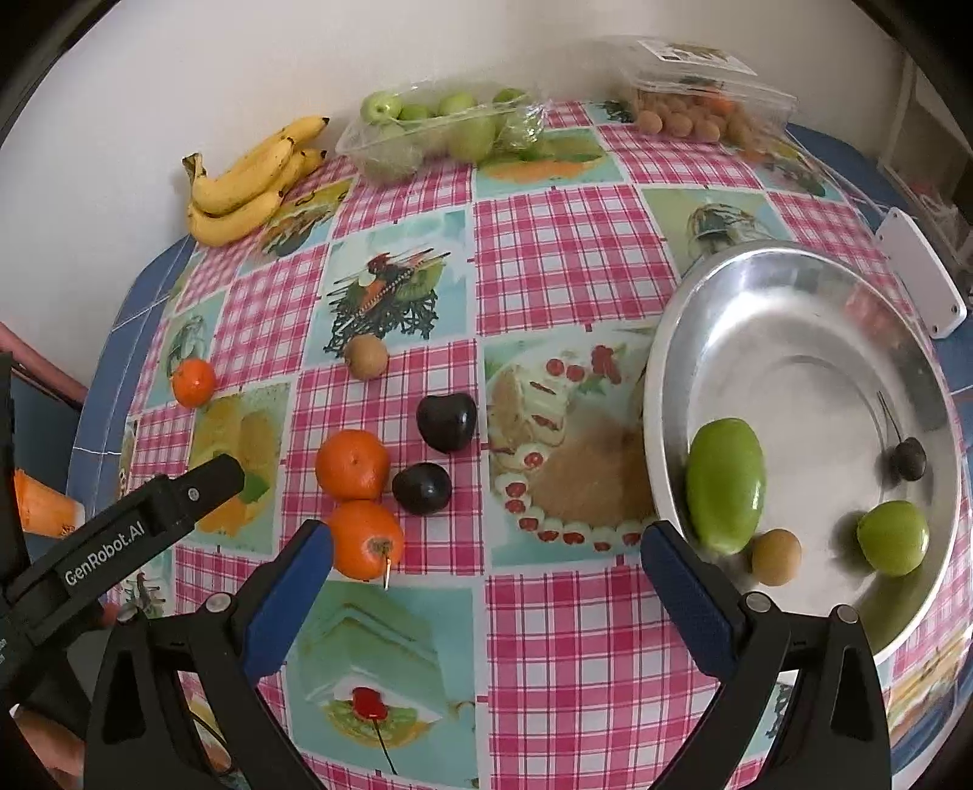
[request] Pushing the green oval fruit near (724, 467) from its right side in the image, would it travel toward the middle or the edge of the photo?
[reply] the middle
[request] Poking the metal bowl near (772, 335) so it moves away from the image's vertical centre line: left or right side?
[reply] left
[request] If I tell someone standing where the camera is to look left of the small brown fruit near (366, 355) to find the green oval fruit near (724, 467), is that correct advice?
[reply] no
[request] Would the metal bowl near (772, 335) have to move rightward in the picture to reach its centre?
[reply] no
